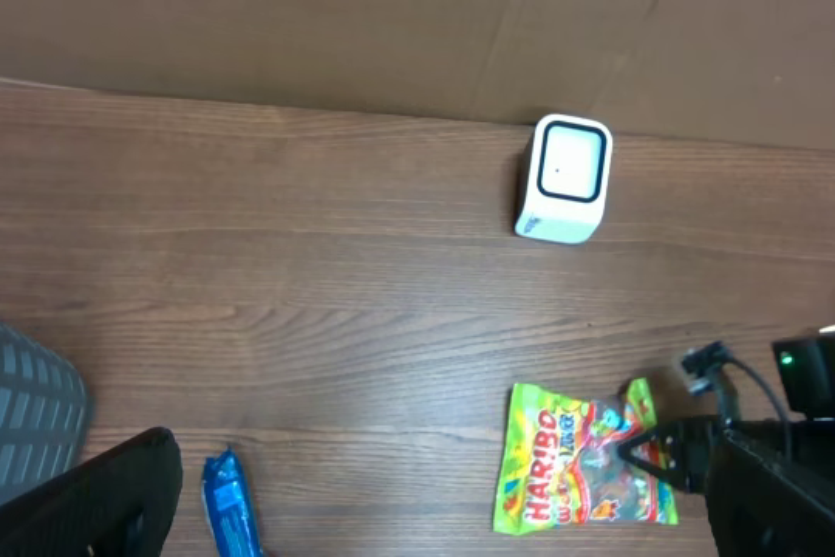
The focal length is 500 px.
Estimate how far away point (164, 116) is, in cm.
58.2
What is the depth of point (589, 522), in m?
0.506
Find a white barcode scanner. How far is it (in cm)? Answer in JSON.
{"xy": [568, 153], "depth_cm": 55.1}
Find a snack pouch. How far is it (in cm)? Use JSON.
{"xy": [568, 485], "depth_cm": 51.1}
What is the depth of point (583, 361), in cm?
56.0
